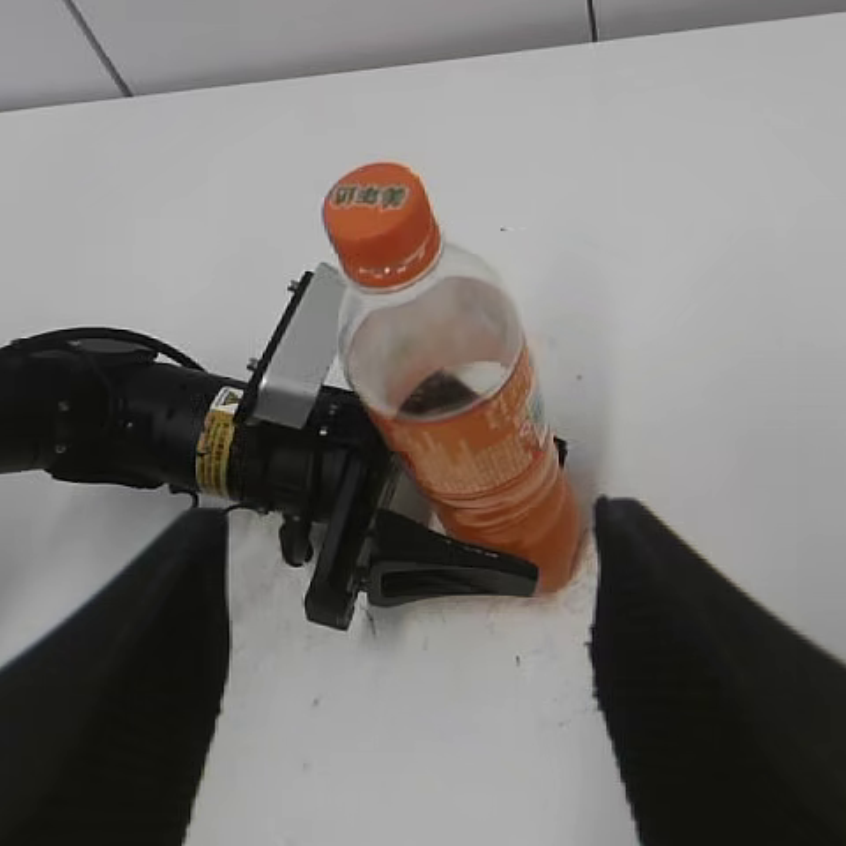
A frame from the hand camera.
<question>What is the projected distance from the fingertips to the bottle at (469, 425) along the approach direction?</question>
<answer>roughly 139 mm</answer>
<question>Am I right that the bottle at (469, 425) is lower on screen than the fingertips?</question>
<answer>no</answer>
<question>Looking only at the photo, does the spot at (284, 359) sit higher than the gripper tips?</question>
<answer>yes</answer>
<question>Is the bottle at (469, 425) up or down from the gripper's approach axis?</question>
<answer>down</answer>
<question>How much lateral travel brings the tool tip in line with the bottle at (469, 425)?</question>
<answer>right: 20 mm</answer>
